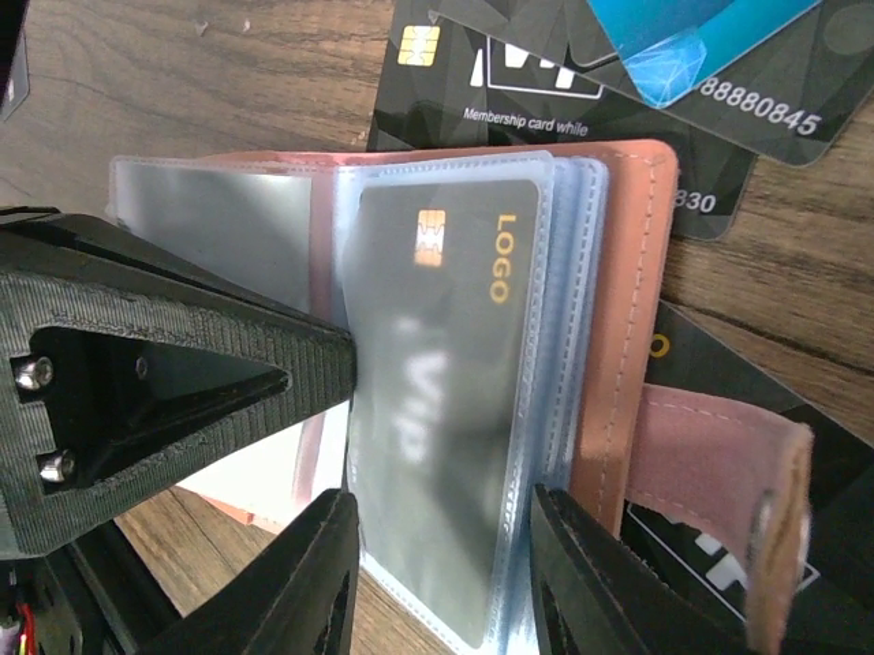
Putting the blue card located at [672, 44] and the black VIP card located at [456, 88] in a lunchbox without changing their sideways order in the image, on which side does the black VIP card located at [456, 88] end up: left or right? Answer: left
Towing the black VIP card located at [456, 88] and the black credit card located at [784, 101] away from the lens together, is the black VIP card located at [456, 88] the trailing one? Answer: no
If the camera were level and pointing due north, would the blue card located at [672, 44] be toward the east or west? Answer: east
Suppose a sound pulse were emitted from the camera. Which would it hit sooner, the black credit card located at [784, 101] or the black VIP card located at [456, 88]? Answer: the black credit card
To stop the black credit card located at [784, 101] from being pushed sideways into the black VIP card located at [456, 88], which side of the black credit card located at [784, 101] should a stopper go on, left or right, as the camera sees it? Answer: left
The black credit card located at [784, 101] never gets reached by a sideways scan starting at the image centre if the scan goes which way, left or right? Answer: left
